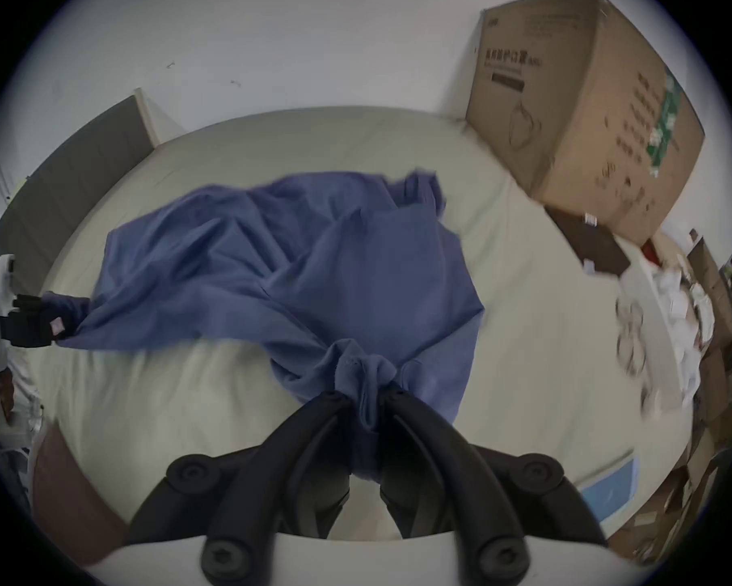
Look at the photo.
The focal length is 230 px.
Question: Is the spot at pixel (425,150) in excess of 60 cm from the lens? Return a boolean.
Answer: False

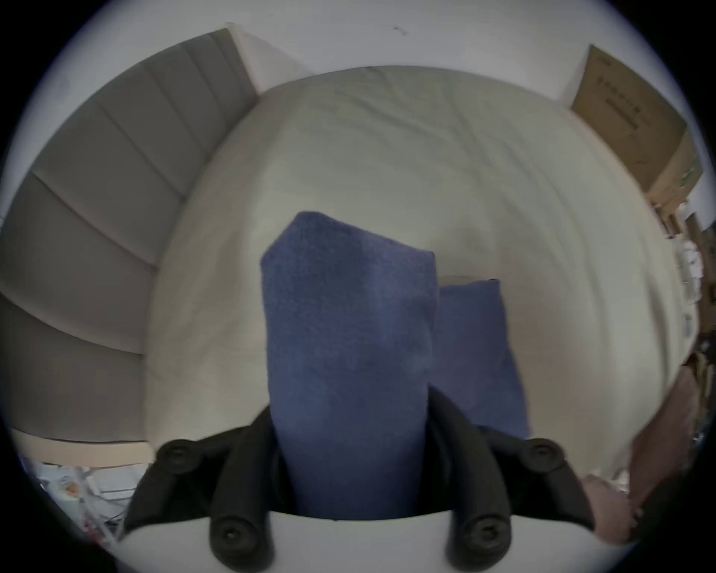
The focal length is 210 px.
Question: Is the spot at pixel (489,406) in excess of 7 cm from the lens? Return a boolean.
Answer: True

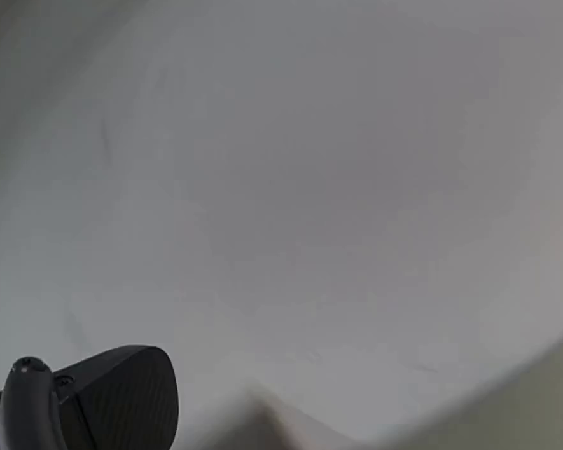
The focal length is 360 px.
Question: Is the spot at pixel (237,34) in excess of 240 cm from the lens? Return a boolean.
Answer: False

